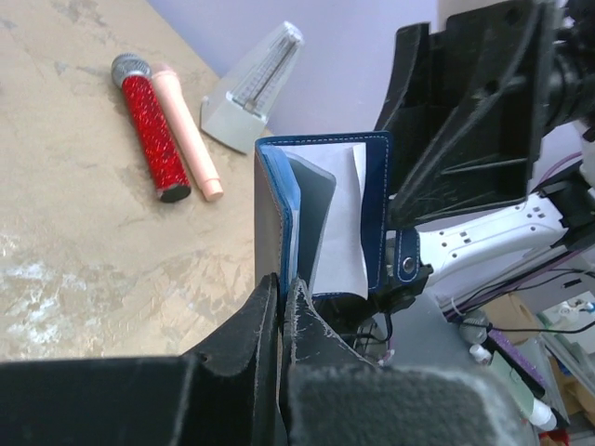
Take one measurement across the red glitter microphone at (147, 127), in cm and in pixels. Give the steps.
Real span ~ 3.8 cm
Edges: (137, 132), (166, 121)
Span in the image = sqrt((166 - 137)**2 + (132 - 121)**2) = 31 px
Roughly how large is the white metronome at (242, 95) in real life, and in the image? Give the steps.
Real span ~ 19.2 cm
Edges: (219, 142), (276, 29)
Span in the image = sqrt((276 - 219)**2 + (142 - 29)**2) = 127 px
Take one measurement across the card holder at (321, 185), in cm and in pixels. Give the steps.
Real span ~ 9.1 cm
Edges: (323, 135), (323, 297)
Span in the image = 297 - 135 = 162 px
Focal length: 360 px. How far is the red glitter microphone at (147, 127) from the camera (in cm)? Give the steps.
Distance from the camera = focal length * real span / span in the image = 360 * 3.8 / 31 = 44.1 cm
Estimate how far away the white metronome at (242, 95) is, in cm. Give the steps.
Distance from the camera = focal length * real span / span in the image = 360 * 19.2 / 127 = 54.4 cm
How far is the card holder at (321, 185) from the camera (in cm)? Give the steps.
Distance from the camera = focal length * real span / span in the image = 360 * 9.1 / 162 = 20.2 cm
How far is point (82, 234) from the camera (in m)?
0.347
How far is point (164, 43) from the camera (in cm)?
66.5
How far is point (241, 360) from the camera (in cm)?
7.0
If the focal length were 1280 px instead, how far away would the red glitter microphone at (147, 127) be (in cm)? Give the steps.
Distance from the camera = focal length * real span / span in the image = 1280 * 3.8 / 31 = 156.9 cm
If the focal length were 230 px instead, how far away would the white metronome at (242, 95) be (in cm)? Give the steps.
Distance from the camera = focal length * real span / span in the image = 230 * 19.2 / 127 = 34.8 cm
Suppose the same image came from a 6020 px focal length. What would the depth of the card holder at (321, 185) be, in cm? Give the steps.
Distance from the camera = focal length * real span / span in the image = 6020 * 9.1 / 162 = 338.2 cm
